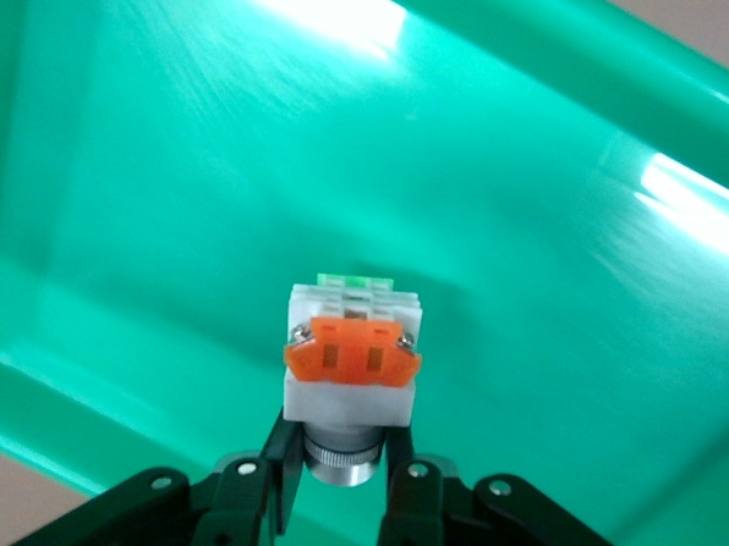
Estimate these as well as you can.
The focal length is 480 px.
3D dist point <514, 66> to the green tray at pixel <552, 220>: 50 millimeters.
the orange block at pixel <351, 371> z-depth: 124 millimeters.
point <613, 500> / the orange block at pixel <351, 371> distance: 143 millimeters.
the green tray at pixel <552, 220> camera range: 154 millimeters.
